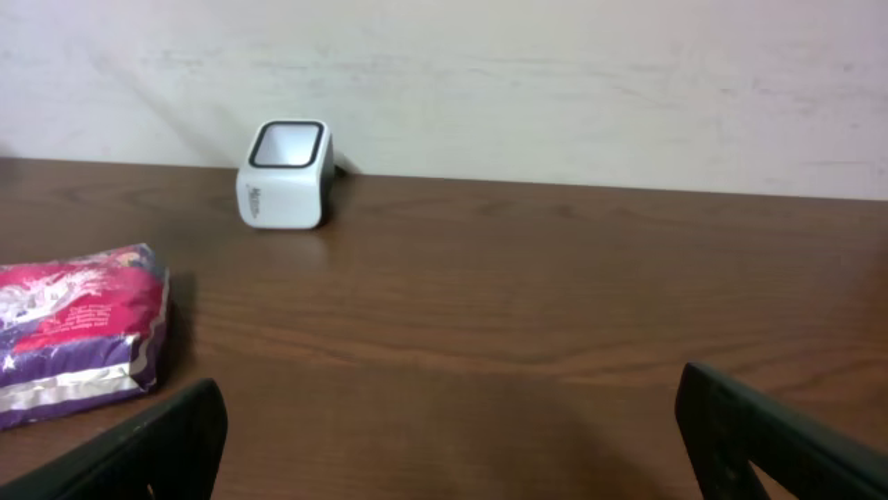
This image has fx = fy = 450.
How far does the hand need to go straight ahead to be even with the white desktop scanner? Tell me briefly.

Approx. 37.9 cm.

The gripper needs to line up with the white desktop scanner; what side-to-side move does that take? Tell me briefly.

Around 16.2 cm to the left.

